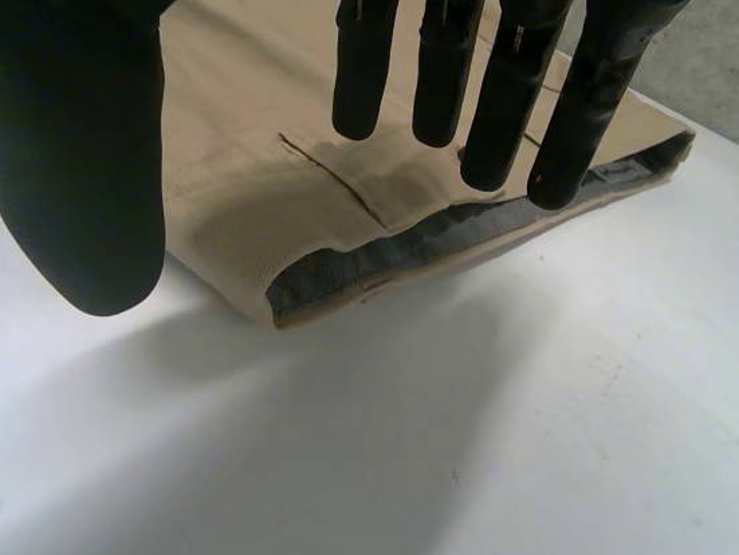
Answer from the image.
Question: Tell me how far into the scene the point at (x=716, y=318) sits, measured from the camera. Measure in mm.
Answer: 239 millimetres

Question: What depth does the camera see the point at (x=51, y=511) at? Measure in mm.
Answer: 104 millimetres

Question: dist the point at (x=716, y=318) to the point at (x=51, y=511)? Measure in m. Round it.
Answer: 0.26 metres

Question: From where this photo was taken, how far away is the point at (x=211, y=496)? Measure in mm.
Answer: 114 millimetres

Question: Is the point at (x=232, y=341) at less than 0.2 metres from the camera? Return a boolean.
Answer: true

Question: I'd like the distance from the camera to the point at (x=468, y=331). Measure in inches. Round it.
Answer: 7 inches

